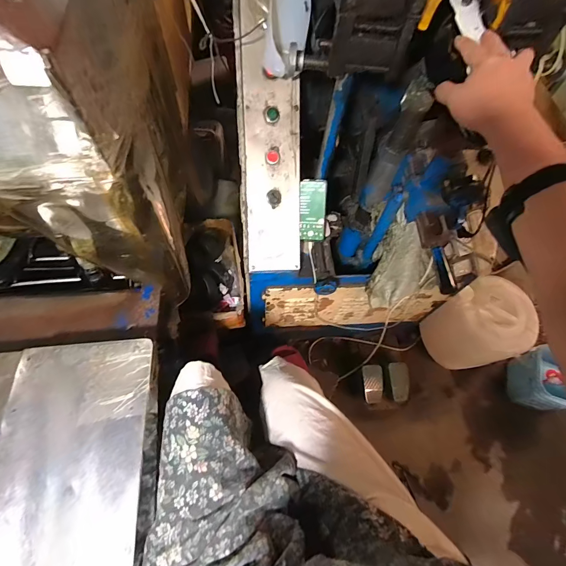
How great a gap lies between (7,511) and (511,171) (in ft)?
2.591

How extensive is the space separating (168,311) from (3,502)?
17.13 inches

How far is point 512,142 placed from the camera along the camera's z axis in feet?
1.175

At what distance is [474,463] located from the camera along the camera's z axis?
124.9 cm

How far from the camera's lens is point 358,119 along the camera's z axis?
36.09 inches

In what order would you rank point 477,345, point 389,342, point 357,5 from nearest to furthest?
point 357,5, point 477,345, point 389,342

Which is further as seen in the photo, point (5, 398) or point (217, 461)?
point (5, 398)

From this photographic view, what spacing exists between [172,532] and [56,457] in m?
0.219

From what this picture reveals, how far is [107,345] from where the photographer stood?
0.588m

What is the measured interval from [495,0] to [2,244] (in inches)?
38.85

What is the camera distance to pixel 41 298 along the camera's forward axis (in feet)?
2.360

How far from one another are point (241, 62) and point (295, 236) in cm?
39.8

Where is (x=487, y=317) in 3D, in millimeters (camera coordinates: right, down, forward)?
(773, 130, 1244)

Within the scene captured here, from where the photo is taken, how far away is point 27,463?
1.624 feet

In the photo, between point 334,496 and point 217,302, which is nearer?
point 334,496

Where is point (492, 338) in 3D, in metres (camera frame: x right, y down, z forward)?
(0.774, 0.206, 1.219)

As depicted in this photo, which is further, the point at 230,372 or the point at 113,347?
the point at 230,372

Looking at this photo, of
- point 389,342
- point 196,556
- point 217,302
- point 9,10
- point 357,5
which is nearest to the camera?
point 9,10

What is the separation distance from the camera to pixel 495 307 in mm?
1211

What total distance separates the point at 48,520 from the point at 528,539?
145.9cm

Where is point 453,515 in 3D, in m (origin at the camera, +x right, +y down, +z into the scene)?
(0.594, 0.811, 1.149)

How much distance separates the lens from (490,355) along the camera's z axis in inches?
49.74

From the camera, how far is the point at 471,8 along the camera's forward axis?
1.556 feet
